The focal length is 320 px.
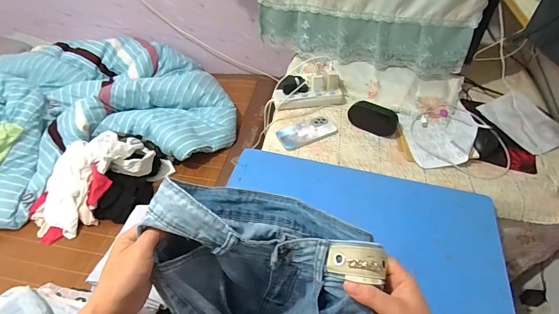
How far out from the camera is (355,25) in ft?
3.252

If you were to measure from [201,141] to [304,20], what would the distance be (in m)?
0.580

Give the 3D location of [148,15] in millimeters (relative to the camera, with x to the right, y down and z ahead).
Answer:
(-635, -686, 1539)

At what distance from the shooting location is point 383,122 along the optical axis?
0.886 meters

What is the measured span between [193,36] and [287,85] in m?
0.861

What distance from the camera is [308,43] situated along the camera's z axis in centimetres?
105.7

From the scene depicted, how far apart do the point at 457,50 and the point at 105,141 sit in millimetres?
1188

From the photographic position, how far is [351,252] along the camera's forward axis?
1.135ft

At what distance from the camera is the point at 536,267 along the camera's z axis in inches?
36.14

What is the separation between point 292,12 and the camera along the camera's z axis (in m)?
1.046

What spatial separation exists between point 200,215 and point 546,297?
1070 millimetres

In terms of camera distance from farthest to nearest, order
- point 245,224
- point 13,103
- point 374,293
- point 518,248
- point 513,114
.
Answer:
point 13,103 > point 513,114 > point 518,248 > point 245,224 > point 374,293

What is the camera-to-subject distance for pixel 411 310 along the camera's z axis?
31.8 centimetres

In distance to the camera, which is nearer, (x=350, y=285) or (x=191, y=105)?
(x=350, y=285)

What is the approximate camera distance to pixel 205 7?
1.481m

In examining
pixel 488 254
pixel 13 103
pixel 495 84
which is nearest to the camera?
pixel 488 254

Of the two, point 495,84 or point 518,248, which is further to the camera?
point 495,84

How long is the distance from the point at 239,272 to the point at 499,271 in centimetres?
51.0

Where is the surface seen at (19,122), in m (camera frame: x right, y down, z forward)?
(-0.952, -0.128, 1.167)

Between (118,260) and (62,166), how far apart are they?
1.030 m

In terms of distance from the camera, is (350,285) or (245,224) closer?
(350,285)

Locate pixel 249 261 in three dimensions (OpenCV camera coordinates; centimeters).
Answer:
(-3.7, 13.1, 39.8)

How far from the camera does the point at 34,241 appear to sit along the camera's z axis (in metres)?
1.049
